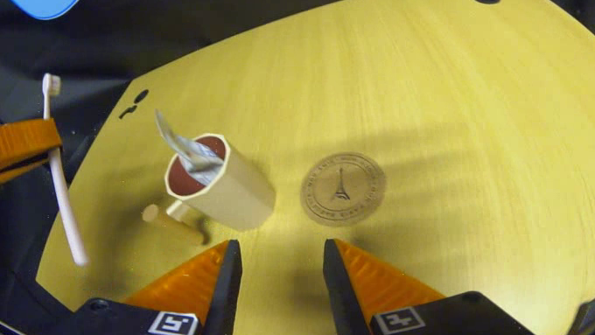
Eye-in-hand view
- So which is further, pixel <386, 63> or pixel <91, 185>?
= pixel <91, 185>
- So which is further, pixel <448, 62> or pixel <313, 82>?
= pixel <313, 82>
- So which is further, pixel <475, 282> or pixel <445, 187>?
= pixel <445, 187>
